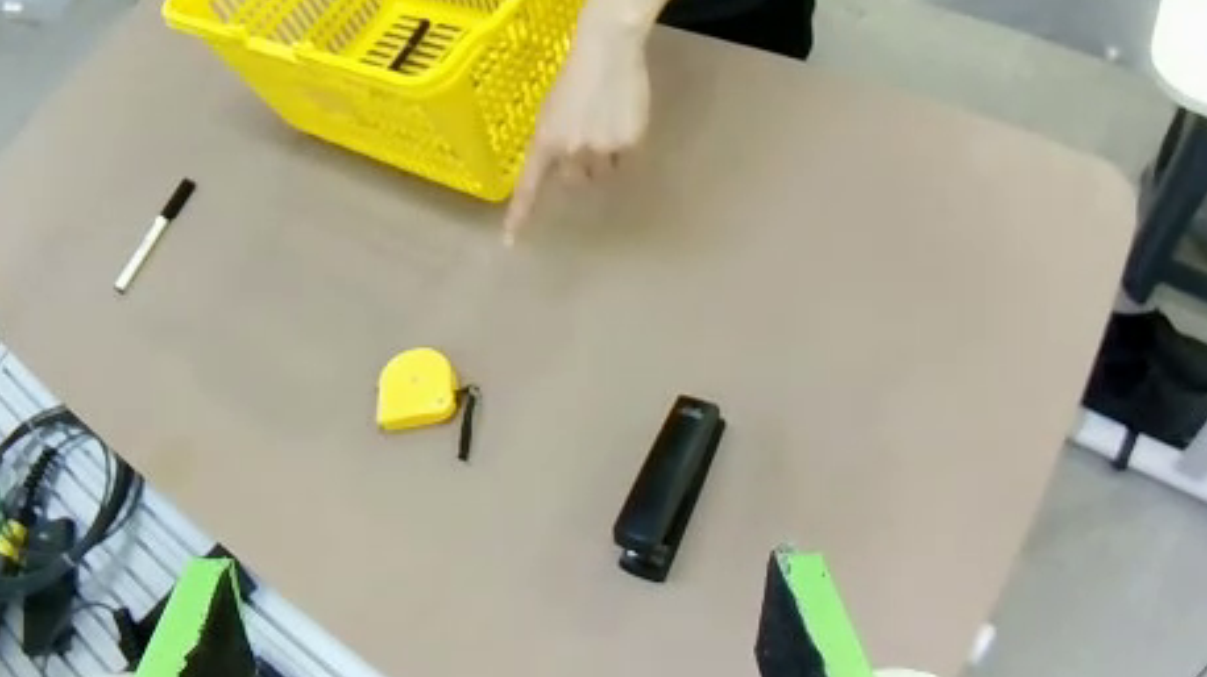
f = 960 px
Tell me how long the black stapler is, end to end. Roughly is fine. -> ~12 cm
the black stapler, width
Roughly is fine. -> ~4 cm
